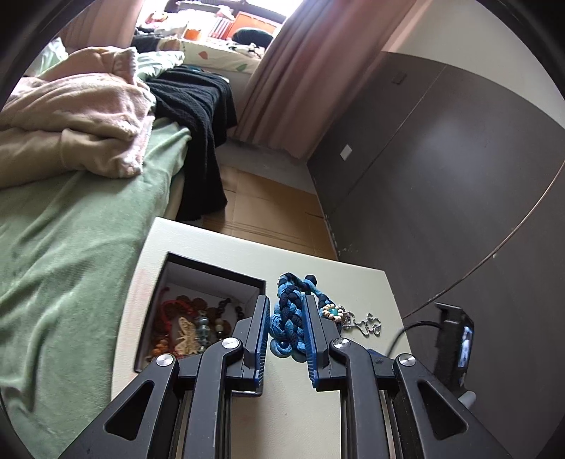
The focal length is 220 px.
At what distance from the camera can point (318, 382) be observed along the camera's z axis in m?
0.067

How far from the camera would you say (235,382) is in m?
0.065

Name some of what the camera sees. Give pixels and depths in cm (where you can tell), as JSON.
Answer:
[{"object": "blue braided bracelet", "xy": [290, 320]}, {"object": "dark wall", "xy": [459, 176], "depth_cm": 54.3}, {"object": "black open box", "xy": [212, 270], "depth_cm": 19.8}]

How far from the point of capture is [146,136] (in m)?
0.342

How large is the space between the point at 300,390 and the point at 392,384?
183 millimetres

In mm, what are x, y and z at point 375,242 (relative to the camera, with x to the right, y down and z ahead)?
(395, -16, 881)

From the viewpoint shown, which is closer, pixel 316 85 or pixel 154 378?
pixel 154 378

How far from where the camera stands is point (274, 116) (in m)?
1.286

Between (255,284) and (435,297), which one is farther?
(435,297)

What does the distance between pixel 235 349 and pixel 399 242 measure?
83.2cm

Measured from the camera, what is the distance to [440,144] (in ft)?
2.029

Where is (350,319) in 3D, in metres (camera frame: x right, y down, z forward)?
(0.100, 0.111, 0.304)

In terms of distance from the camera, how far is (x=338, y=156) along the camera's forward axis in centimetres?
128.0

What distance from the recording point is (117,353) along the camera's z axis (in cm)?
14.1

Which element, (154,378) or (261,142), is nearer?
(154,378)

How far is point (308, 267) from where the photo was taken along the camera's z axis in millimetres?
334

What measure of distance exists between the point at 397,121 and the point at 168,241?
3.626 feet

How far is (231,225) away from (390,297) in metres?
0.717
